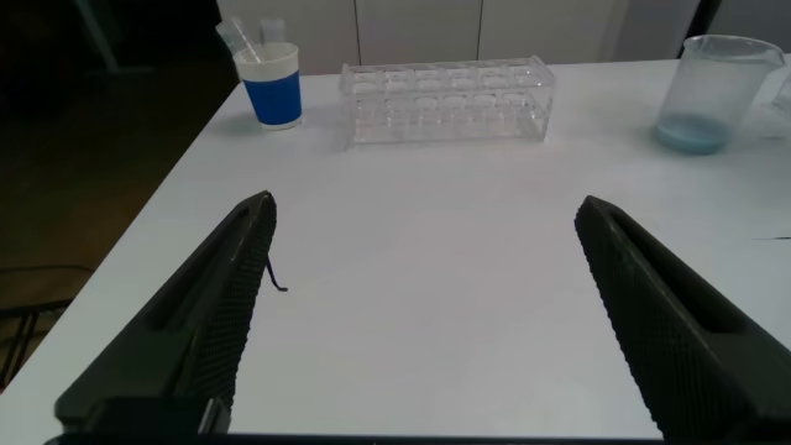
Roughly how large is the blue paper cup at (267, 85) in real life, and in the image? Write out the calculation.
Physical size ≈ 10.5 cm
Endpoints: (265, 43), (270, 128)
Size in pixels = √((270 − 265)² + (128 − 43)²) = 85 px
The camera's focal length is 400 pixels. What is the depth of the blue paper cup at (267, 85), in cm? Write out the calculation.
Distance = focal length × physical size ÷ size in pixels = 400 × 10.5 ÷ 85 = 49.4 cm
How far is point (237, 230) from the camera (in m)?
0.095
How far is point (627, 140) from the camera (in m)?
0.466
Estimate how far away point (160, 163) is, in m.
1.987
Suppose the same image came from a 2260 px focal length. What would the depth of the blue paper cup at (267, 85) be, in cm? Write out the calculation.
Distance = focal length × physical size ÷ size in pixels = 2260 × 10.5 ÷ 85 = 279.2 cm
